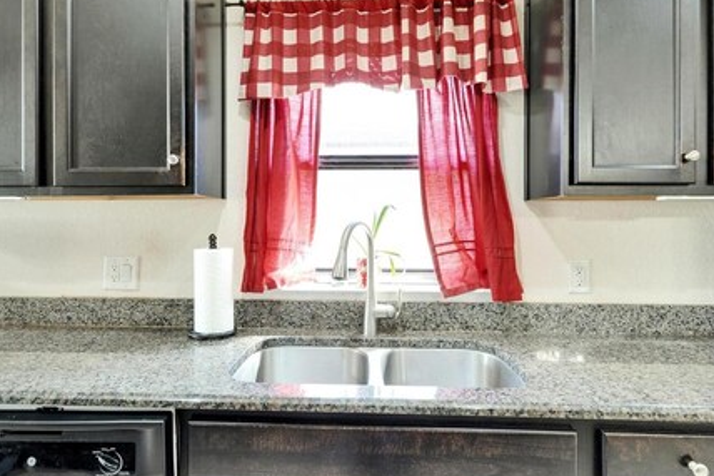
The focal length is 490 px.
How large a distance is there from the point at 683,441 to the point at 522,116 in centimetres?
112

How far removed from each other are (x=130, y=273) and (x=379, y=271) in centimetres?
93

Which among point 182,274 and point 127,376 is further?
point 182,274

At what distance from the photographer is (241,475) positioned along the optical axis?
1.07 meters

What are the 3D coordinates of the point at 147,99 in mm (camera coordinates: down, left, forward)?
(-413, 628, 1427)

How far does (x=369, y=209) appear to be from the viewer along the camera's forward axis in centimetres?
188

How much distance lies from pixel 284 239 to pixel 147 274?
1.78 feet

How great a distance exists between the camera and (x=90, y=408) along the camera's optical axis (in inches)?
42.6

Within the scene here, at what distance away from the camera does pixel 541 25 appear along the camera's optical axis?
1590 millimetres

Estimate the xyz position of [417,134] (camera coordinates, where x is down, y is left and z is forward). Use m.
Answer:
(-0.38, -0.22, 1.77)

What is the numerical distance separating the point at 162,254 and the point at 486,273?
119cm

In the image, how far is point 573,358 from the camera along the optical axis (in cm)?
142

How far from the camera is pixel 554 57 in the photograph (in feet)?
4.82

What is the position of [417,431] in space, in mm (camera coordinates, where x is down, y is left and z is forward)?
(423, -131, 1068)

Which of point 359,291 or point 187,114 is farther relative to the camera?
point 359,291

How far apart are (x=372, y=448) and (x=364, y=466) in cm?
4

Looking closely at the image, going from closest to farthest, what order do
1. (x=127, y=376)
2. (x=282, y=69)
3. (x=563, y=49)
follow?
(x=127, y=376), (x=563, y=49), (x=282, y=69)

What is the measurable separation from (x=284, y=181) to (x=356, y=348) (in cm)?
64

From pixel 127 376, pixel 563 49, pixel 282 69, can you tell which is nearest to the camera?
pixel 127 376

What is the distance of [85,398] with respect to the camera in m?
1.07

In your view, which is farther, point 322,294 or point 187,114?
point 322,294

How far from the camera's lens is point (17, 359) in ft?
4.32

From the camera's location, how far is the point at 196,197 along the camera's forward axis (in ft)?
5.59
